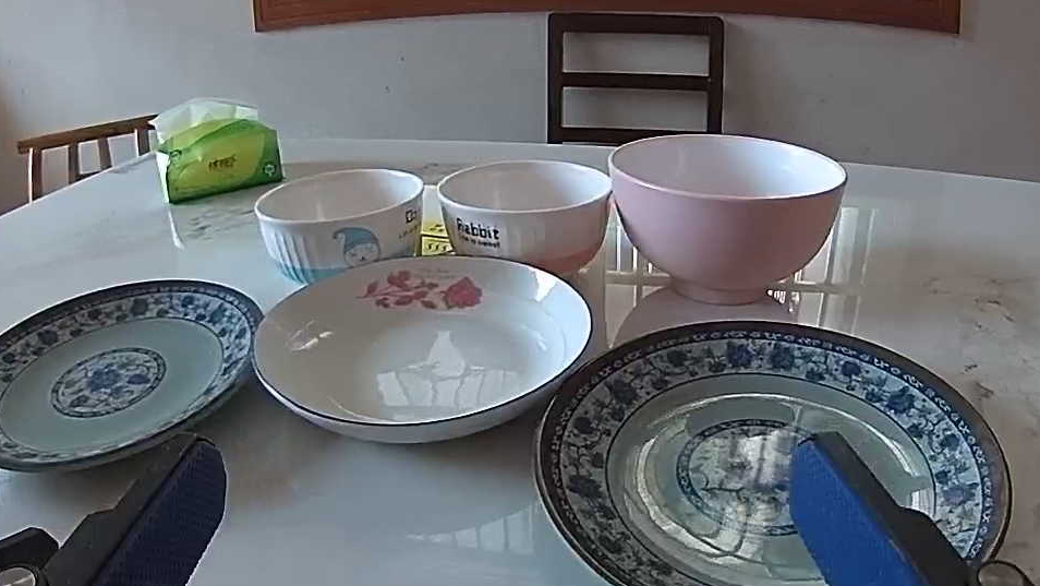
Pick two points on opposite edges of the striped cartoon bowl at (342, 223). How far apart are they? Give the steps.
Physical span ≈ 10.4 cm
Opposite edges: (263, 241), (424, 200)
Apparent span = √((424 − 263)² + (241 − 200)²) = 166 px
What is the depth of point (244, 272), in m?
0.472
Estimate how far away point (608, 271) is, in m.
0.450
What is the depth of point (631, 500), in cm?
23.8
